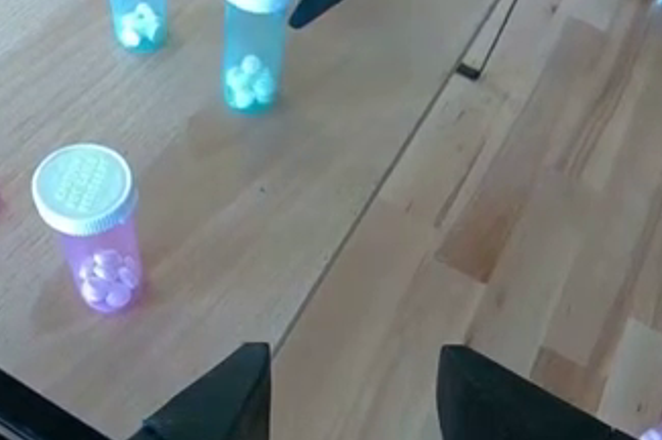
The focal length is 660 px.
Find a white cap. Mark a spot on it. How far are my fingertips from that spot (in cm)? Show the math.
Where the fingertips would meet: pixel (366, 378), depth ≈ 11.0 cm
White cap: pixel (82, 186), depth ≈ 17.5 cm
Forward = object depth − fingertip depth = 17.5 − 11.0 = 6.5 cm
Right of the fingertips ≈ -6.9 cm
Down from the fingertips ≈ -3.9 cm
Straight-line distance = √(forward² + right² + down²) = √(6.5² + (-6.9)² + (-3.9)²) = 10.3 cm
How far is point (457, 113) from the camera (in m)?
0.490
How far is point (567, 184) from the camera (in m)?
0.467
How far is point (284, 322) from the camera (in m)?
0.232
